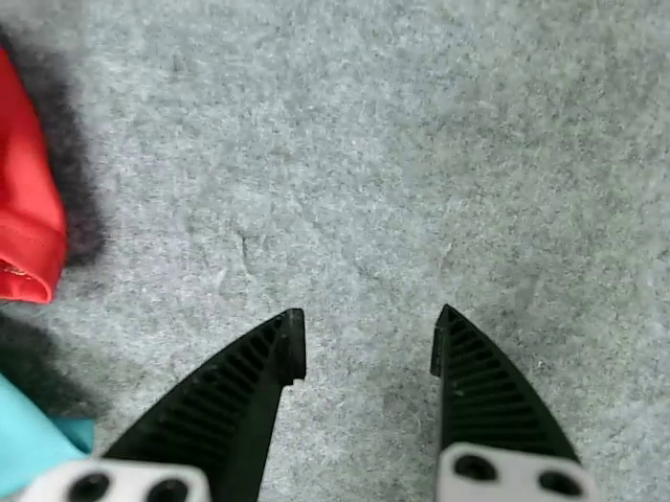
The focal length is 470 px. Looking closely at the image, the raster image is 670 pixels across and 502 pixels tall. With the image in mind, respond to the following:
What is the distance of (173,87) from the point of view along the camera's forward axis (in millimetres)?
175

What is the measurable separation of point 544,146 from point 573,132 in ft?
0.038

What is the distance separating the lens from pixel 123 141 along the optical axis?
0.592 ft

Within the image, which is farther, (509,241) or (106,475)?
(509,241)

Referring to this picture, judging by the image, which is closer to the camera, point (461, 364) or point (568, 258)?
point (461, 364)

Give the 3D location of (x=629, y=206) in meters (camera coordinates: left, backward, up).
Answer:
(-0.124, -0.193, 0.016)

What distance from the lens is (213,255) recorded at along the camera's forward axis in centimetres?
19.5

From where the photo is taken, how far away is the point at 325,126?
7.14 inches

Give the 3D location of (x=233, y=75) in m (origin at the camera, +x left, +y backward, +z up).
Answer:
(0.032, -0.175, 0.062)

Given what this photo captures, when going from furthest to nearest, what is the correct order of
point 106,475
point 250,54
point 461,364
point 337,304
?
point 337,304, point 250,54, point 461,364, point 106,475

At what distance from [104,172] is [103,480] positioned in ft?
0.452

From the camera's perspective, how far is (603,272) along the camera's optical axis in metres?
0.201

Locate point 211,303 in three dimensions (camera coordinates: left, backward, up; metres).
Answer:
(0.047, -0.201, -0.025)

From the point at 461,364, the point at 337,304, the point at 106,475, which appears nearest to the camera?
the point at 106,475

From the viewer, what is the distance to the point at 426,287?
0.201 meters

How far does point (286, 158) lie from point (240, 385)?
10.4cm

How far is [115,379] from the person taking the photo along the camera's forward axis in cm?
21.1

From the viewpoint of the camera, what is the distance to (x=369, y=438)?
0.223 metres

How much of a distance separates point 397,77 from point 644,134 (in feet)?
0.327

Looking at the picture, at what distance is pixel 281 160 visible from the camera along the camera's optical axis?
0.184 meters

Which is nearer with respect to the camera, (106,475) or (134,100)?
(106,475)

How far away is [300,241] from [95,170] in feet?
0.274

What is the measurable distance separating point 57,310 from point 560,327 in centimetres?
21.5
